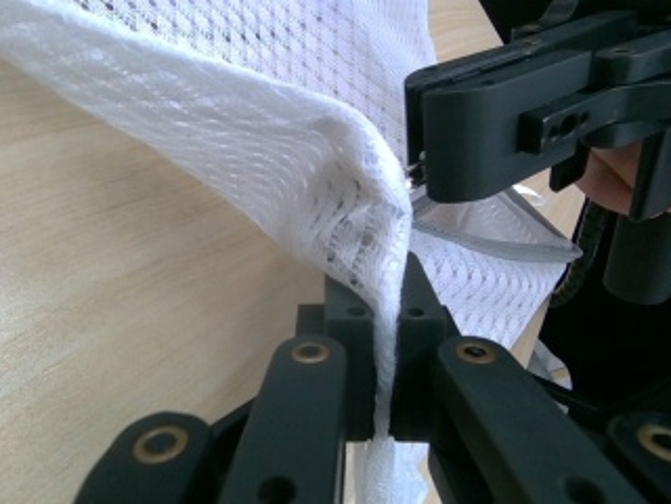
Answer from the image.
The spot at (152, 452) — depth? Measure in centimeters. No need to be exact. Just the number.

5

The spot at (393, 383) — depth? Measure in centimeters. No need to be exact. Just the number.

8

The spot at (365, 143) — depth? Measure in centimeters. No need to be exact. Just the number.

9

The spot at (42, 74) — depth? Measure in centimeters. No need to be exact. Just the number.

11

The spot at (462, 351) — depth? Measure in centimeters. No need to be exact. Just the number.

7

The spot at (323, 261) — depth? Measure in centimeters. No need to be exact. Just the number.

10

